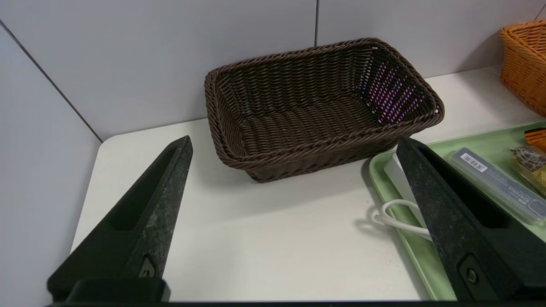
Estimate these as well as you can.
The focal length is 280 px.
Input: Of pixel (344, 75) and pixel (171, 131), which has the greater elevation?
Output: Pixel (344, 75).
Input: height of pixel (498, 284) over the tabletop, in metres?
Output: 0.272 metres.
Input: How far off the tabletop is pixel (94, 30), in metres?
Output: 0.188 metres.
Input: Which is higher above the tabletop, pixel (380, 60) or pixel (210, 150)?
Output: Pixel (380, 60).
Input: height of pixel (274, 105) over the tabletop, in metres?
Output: 0.027 metres.
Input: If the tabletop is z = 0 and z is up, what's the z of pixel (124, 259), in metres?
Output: 0.284 metres.
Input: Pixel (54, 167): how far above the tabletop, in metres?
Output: 0.064 metres.
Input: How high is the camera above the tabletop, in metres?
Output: 0.347 metres.
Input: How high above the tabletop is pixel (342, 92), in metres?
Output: 0.022 metres.
